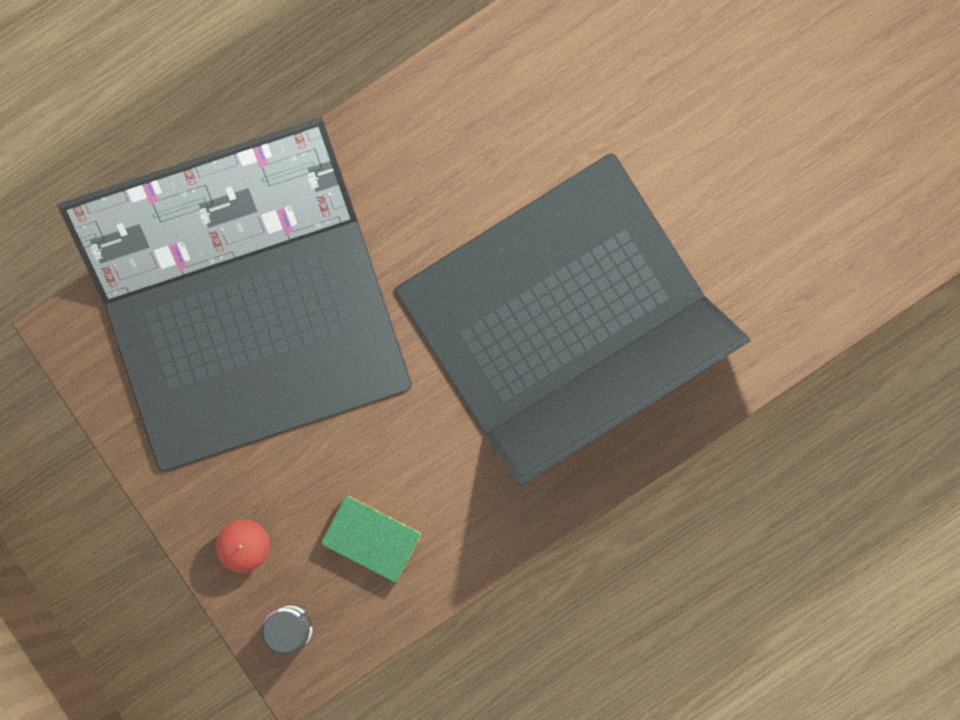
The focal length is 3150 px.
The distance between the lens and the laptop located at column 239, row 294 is 13.9 ft.
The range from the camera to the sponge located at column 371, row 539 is 13.7 ft.
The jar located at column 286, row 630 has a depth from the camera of 13.4 ft.
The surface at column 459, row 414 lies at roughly 13.9 ft from the camera.
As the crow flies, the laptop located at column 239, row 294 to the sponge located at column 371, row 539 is 1.2 ft.
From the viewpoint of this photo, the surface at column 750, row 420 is 16.2 ft away.
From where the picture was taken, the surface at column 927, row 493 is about 16.2 ft away.
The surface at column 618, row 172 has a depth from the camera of 13.9 ft.
